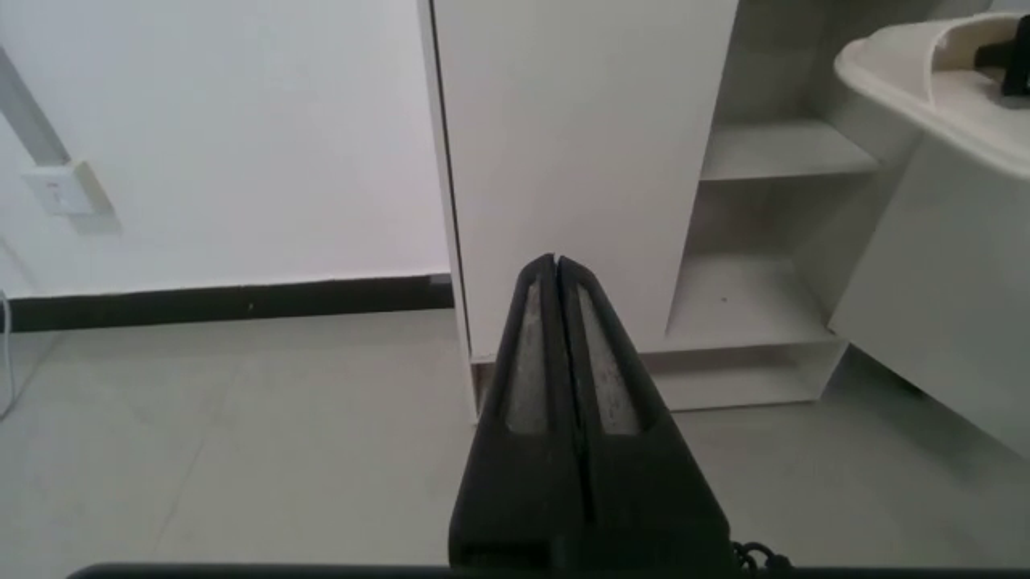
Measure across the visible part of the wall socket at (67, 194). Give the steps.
Actual size ≈ 6.2 cm
Endpoints: (63, 167), (70, 214)
Apparent size = √((70 − 63)² + (214 − 167)²) = 48 px
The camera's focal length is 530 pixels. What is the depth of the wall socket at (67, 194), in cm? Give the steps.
Distance = focal length × actual size / apparent size = 530 × 6.2 / 48 = 68.5 cm
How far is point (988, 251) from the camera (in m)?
0.435
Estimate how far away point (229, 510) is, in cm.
59.3
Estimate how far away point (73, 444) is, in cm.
65.6
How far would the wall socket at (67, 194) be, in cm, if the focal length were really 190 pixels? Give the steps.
Distance = focal length × actual size / apparent size = 190 × 6.2 / 48 = 24.5 cm
